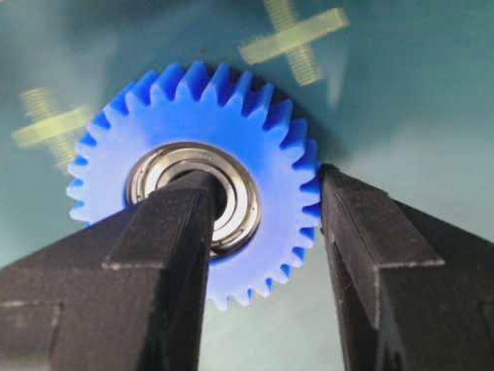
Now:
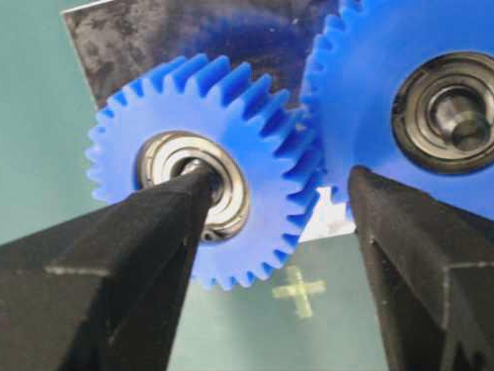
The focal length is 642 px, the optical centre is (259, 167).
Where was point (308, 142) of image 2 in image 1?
moved
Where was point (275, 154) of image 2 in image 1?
moved
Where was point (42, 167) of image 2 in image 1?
out of view
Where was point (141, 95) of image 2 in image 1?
moved
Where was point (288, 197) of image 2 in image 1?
moved
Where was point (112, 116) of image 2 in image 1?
moved
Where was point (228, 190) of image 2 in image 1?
moved
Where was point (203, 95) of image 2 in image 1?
moved
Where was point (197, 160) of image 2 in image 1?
moved
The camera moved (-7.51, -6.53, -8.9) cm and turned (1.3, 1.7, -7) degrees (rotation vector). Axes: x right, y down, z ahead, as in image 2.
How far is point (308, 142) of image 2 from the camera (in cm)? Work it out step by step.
In image 1: it moved, so can't triangulate
Depth ≈ 16.2 cm
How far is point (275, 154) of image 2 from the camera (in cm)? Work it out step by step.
In image 1: it moved, so can't triangulate
Depth ≈ 15.2 cm
